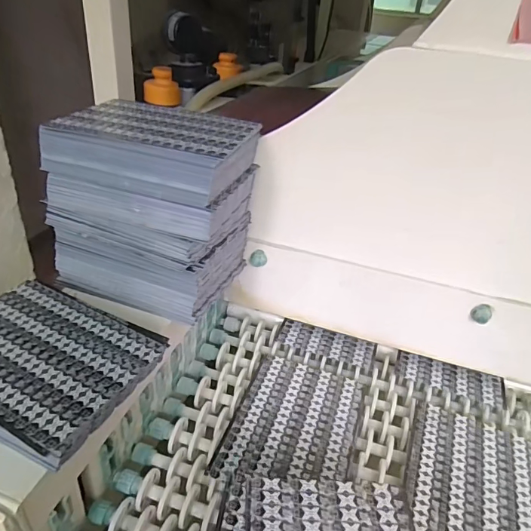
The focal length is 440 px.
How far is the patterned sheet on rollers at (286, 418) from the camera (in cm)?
52.2
